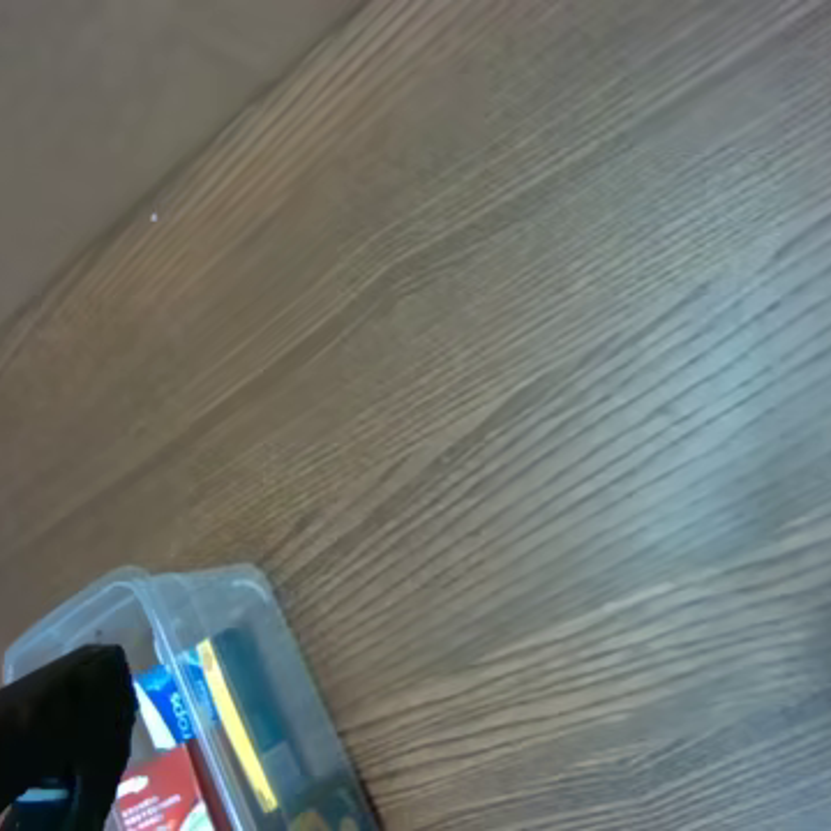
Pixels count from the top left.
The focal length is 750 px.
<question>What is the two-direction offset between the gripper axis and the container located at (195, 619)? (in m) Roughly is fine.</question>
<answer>0.16m left and 0.21m down</answer>
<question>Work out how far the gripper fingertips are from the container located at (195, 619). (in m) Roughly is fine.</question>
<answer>Approx. 0.37m</answer>
